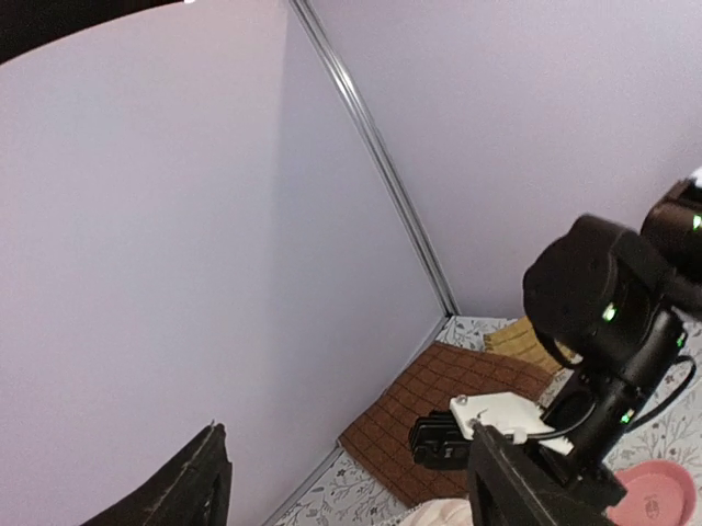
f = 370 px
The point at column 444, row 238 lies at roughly 89 centimetres from the camera.
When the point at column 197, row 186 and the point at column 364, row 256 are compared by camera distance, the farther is the point at column 364, row 256.
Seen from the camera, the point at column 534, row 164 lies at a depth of 63 centimetres.
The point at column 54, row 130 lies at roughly 43 centimetres from the camera.
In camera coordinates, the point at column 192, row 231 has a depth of 58 centimetres.
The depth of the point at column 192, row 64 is 58 centimetres.
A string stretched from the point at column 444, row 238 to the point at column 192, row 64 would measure 68 centimetres.
